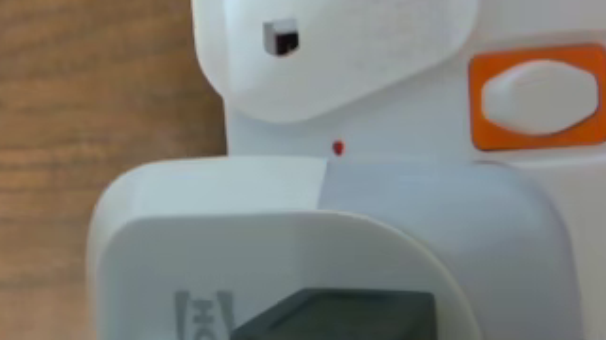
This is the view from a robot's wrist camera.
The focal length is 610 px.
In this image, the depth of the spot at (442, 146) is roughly 10 cm.
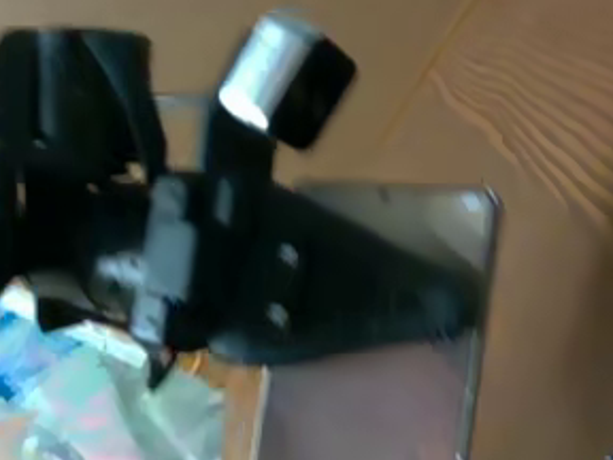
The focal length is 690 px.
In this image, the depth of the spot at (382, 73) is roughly 78 cm.
